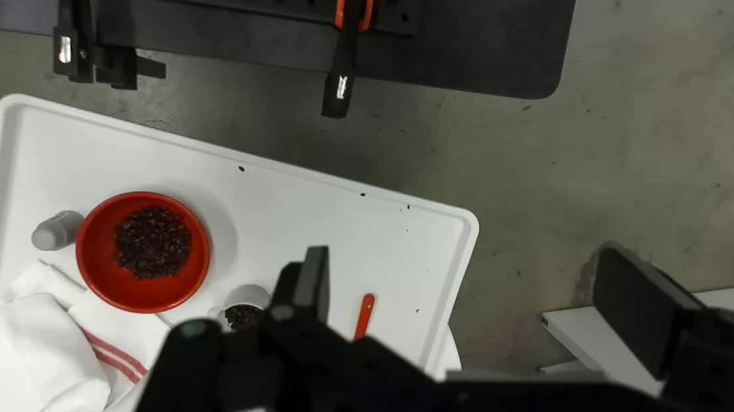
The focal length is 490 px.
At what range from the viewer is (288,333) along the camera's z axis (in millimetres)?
109

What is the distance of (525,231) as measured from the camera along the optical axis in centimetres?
162.7

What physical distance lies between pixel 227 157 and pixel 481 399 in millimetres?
637

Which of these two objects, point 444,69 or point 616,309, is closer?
point 616,309

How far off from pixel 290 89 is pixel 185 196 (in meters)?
0.814

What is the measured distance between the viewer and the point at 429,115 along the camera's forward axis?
4.913 ft

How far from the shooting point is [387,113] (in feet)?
4.853

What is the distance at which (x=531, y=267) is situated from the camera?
1.658 m

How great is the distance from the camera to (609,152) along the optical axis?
1.596m

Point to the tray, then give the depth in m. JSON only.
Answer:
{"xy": [314, 216], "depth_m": 0.706}

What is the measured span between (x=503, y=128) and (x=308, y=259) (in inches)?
58.25

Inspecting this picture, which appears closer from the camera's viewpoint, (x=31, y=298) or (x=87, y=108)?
(x=31, y=298)

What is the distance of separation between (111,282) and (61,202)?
0.419 feet

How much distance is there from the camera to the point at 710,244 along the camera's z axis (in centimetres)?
172.2

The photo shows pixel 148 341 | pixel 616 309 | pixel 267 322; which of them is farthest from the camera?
pixel 148 341

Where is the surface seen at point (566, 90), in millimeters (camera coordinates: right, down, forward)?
(622, -361, 1530)

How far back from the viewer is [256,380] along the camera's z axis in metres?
0.112

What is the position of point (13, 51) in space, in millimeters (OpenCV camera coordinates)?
(-946, -414, 1313)
